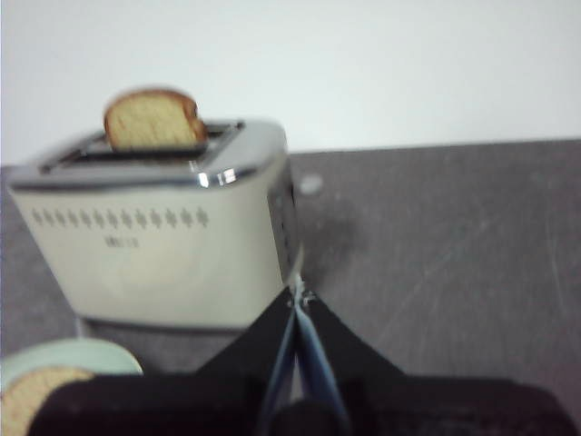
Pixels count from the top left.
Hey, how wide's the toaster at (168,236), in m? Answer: 0.175 m
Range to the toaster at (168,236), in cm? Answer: 34.9 cm
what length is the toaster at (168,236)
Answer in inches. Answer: 9.7 in
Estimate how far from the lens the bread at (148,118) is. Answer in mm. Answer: 395 mm
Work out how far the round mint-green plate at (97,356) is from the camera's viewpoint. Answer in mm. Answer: 385 mm
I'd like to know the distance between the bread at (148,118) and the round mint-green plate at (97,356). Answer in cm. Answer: 23.0 cm
